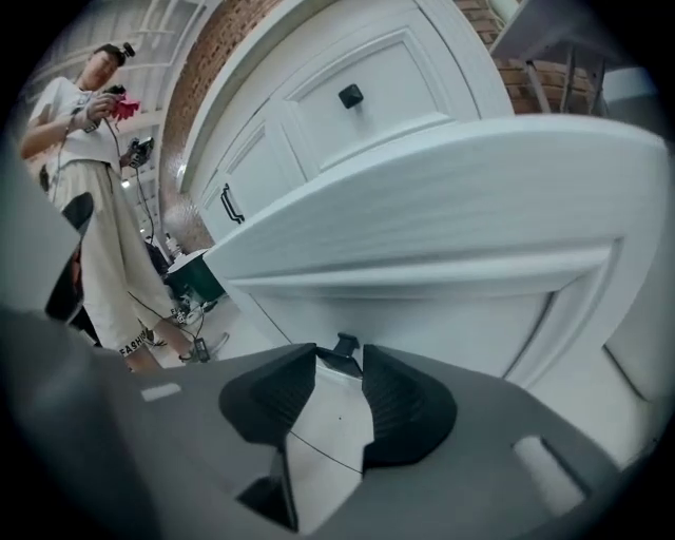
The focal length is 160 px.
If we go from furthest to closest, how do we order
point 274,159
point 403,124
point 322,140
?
point 274,159, point 322,140, point 403,124

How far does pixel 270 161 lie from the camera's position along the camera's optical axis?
0.28 metres

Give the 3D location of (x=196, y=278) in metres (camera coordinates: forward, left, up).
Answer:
(1.482, 1.645, -0.126)

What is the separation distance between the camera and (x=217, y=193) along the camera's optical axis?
427 mm

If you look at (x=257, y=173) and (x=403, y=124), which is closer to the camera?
(x=403, y=124)

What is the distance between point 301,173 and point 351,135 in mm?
117

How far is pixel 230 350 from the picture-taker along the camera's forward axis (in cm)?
80.0

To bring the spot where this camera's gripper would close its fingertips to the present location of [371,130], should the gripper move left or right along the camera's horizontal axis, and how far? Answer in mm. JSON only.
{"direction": "right", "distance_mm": 53}

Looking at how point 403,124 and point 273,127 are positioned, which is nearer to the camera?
point 403,124

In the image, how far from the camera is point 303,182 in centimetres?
27.9

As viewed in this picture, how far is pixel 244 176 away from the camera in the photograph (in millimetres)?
336

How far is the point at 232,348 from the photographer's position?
81.0cm

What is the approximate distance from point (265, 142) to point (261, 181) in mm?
91

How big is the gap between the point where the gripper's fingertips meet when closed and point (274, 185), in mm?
339

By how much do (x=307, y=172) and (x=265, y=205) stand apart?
0.16 m

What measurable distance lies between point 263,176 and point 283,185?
2.56 inches

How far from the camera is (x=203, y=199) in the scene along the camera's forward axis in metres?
0.50

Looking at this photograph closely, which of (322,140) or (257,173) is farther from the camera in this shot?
(257,173)

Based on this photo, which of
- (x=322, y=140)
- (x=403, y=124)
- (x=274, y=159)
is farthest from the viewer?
(x=274, y=159)

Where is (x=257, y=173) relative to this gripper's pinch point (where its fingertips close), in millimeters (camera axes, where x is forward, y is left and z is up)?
(206, 180, 271)

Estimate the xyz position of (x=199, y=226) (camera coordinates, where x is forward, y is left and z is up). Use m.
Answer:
(1.763, 1.932, 0.582)

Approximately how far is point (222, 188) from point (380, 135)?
0.48 meters

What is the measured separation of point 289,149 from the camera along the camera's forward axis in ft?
0.81

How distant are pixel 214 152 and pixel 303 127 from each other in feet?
1.09

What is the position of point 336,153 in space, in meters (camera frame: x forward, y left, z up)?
(0.220, 0.003, 0.182)

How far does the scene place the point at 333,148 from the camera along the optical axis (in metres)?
0.22
